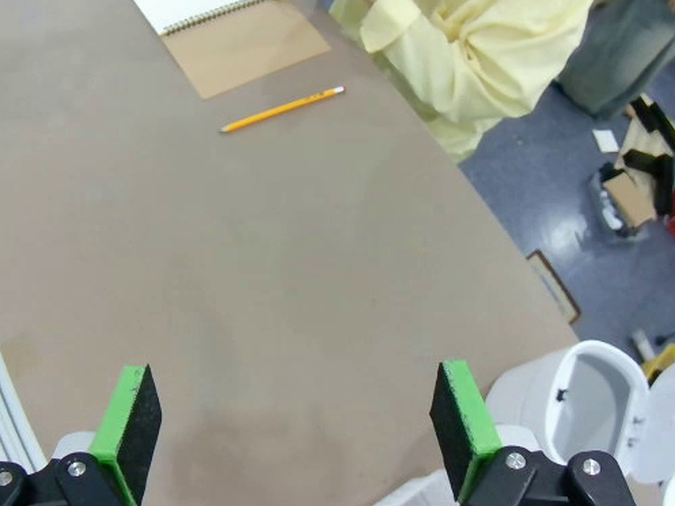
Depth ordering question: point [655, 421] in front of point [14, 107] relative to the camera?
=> yes
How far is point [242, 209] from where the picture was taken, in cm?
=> The camera is 55.0 centimetres from point [242, 209].
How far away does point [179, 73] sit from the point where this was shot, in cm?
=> The depth is 60.6 centimetres.
